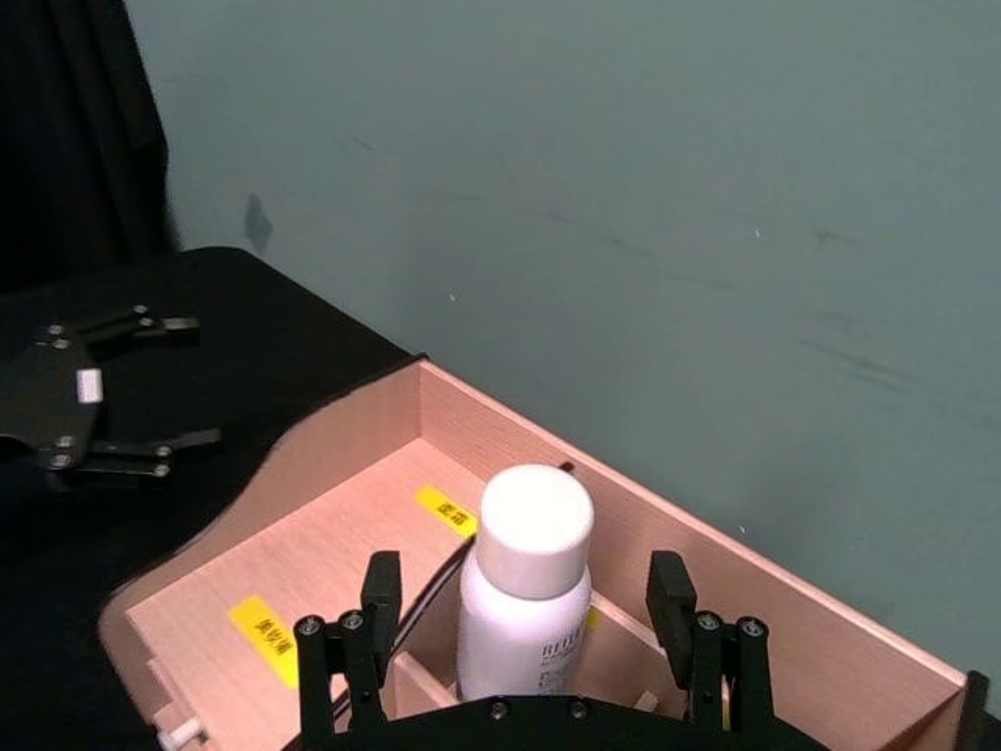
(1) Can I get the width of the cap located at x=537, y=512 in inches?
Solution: 1.3 in.
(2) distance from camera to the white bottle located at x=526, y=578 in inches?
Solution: 7.1 in.
